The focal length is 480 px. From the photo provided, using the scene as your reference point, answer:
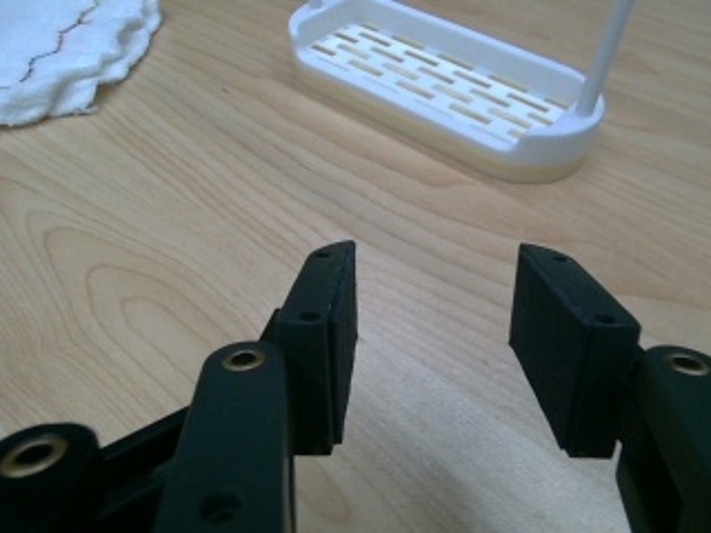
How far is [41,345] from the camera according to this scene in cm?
16.3

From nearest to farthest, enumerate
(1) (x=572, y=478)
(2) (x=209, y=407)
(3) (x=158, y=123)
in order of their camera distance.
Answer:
(2) (x=209, y=407) → (1) (x=572, y=478) → (3) (x=158, y=123)

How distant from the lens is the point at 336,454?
0.14 m

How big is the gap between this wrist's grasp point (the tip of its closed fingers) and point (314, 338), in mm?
45

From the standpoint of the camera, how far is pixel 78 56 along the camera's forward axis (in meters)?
0.27

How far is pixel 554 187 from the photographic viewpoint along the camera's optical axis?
204mm

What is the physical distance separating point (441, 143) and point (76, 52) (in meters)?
0.20

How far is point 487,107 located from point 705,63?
168 mm

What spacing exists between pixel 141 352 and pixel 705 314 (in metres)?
0.19

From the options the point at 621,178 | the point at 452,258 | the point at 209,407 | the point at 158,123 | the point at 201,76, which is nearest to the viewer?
the point at 209,407

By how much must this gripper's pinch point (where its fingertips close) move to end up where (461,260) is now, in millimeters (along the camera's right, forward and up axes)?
(21, 67, 9)

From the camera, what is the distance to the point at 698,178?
0.21 m

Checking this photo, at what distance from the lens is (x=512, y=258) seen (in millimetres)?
178

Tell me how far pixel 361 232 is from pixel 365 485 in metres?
0.09

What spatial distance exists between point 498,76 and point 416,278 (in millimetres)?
130

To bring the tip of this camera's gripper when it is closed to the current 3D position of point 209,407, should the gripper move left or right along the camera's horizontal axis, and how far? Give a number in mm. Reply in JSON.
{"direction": "left", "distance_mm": 37}

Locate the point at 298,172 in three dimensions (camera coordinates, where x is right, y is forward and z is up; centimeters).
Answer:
(-2.4, 21.4, 4.1)

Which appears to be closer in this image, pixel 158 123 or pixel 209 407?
pixel 209 407

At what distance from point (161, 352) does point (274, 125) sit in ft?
0.41

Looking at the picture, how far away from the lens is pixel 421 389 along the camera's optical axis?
14.7cm

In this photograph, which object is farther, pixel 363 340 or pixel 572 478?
pixel 363 340

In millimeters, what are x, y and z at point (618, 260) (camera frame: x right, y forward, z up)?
(100, 176, 2)

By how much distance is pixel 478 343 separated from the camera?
15.6 cm

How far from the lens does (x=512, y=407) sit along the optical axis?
0.14 metres

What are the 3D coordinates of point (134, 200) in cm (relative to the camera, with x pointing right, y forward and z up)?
(-9.0, 20.5, 2.7)

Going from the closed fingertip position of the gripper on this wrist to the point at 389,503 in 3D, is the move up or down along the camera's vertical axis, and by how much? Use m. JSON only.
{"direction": "down", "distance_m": 0.056}

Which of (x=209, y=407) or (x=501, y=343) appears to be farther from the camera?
(x=501, y=343)
